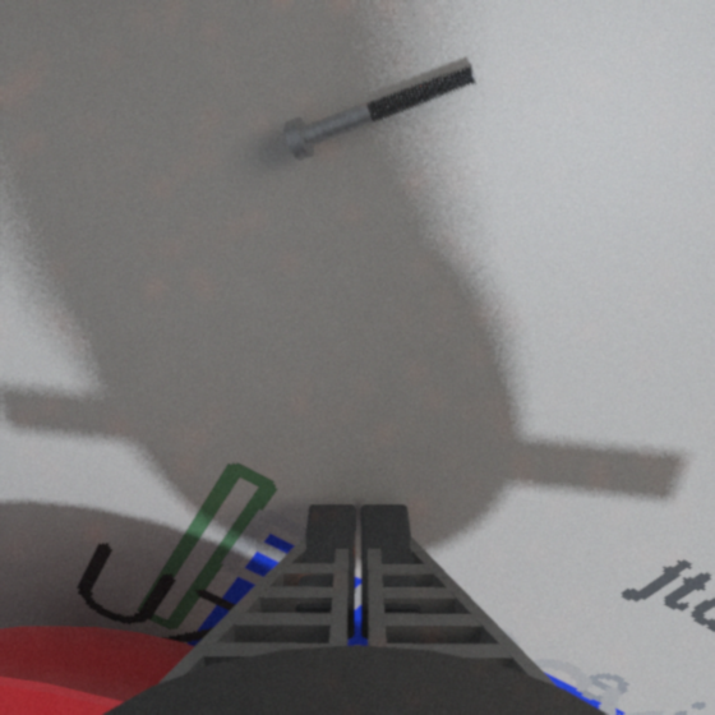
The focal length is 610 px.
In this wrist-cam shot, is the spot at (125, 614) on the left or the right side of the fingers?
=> Left.
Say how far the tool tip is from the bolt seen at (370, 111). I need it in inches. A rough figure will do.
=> 3 inches.
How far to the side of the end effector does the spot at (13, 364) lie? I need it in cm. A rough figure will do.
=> 7 centimetres to the left.
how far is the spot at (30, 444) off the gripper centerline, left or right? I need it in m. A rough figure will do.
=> 0.07 metres to the left.
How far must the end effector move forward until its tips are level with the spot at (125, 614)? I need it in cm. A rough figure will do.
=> 2 centimetres.
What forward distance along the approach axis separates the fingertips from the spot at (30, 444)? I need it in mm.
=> 11 millimetres.
